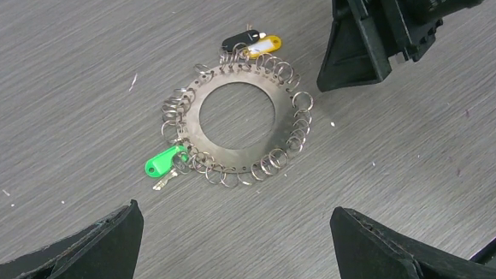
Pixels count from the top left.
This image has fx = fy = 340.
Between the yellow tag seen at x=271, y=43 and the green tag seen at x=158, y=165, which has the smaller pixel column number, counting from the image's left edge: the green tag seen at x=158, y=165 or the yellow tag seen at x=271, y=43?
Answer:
the green tag
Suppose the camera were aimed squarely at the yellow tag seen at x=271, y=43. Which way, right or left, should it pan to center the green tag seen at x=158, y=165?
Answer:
left
